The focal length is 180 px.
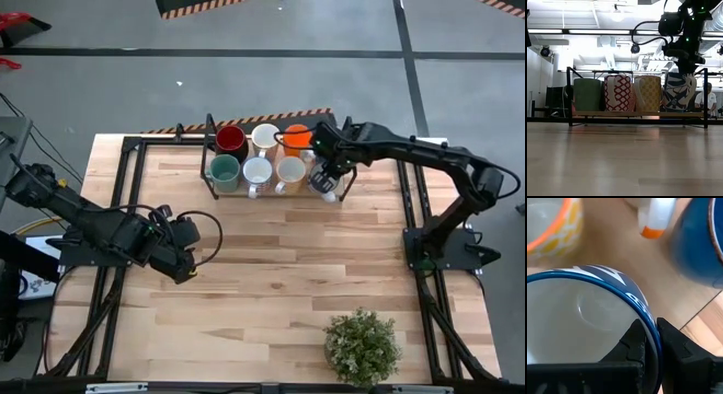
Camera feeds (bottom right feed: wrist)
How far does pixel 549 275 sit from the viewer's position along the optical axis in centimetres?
7.8

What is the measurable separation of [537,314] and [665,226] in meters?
0.10

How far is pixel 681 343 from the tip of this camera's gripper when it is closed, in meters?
0.04

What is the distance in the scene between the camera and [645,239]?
193 millimetres

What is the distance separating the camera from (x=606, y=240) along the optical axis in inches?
7.45

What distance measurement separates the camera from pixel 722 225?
17.3 cm

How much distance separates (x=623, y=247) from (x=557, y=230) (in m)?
0.11

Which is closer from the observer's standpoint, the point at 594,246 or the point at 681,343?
the point at 681,343

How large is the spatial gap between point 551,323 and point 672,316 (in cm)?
12.9

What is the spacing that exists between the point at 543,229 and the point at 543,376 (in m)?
0.18

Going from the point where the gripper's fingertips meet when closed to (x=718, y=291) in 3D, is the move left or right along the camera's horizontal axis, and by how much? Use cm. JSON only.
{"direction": "right", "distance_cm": 9.4}

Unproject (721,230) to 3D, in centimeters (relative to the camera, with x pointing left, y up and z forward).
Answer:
(-10.0, 6.7, 17.7)

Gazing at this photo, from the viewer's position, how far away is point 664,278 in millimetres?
197

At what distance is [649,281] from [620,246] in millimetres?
50

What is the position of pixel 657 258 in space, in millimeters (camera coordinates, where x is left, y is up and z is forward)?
(-37, 42, 195)

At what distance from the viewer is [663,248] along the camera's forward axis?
0.640 feet

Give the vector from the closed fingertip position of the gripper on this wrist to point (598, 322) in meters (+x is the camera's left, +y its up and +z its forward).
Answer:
(0.037, -0.004, 0.040)

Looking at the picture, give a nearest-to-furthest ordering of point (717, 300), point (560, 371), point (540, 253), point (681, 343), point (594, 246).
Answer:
1. point (560, 371)
2. point (681, 343)
3. point (540, 253)
4. point (594, 246)
5. point (717, 300)

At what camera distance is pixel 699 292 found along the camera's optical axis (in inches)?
7.91

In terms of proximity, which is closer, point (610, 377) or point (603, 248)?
point (610, 377)

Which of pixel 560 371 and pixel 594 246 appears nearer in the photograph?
pixel 560 371

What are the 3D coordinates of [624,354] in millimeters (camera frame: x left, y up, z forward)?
(0, -21, 63)

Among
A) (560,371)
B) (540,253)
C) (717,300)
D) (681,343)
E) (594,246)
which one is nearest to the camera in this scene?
(560,371)

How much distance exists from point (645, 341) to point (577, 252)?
0.14m

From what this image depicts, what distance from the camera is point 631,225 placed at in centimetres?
19.0

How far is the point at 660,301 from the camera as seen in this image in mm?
198

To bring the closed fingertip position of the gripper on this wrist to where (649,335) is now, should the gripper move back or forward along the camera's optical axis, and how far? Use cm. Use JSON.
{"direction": "back", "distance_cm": 2.9}
